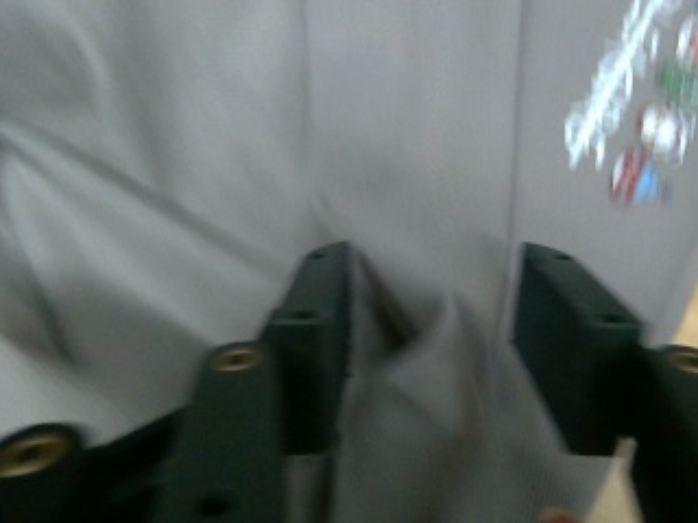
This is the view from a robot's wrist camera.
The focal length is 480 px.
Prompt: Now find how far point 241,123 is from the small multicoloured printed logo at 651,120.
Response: About 5.4 inches.

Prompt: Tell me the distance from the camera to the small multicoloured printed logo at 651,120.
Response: About 6.0 inches.

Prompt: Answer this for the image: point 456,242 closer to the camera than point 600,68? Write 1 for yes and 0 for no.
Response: 1

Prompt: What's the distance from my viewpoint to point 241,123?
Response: About 5.8 inches.

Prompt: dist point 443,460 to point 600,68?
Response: About 5.8 inches.

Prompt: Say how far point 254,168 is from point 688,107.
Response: About 5.9 inches.

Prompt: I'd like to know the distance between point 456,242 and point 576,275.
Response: About 1.7 inches.

